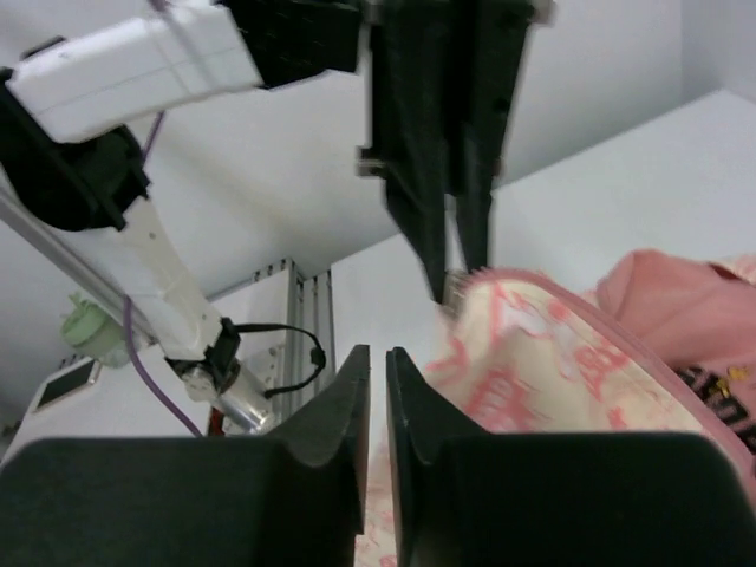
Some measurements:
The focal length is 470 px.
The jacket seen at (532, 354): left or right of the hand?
right

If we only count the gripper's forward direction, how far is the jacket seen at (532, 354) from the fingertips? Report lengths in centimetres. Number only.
1.5

